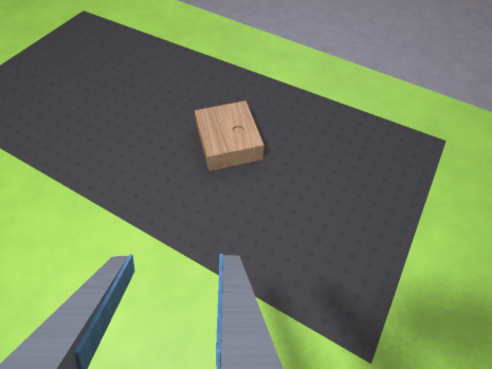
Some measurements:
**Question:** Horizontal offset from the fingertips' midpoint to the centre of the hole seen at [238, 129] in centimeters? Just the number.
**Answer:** 21.8

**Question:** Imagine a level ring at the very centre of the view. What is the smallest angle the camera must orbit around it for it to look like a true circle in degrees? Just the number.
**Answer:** 35

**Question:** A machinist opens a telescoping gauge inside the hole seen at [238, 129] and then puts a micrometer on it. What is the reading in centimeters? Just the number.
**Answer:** 1.4

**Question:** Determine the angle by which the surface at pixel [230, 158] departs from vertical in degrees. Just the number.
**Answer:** 1

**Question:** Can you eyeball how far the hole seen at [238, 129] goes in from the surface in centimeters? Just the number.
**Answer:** 0.3

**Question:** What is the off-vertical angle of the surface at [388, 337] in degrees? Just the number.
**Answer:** 90

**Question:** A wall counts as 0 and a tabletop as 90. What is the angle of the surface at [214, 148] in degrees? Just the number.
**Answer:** 89

